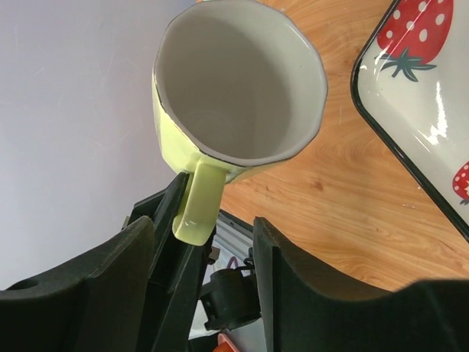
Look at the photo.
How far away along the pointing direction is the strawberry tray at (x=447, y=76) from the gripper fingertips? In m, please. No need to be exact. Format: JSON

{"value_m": 0.17}

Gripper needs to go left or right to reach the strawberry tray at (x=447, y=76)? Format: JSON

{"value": "right"}

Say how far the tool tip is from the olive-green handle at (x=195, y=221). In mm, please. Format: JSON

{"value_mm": 4}

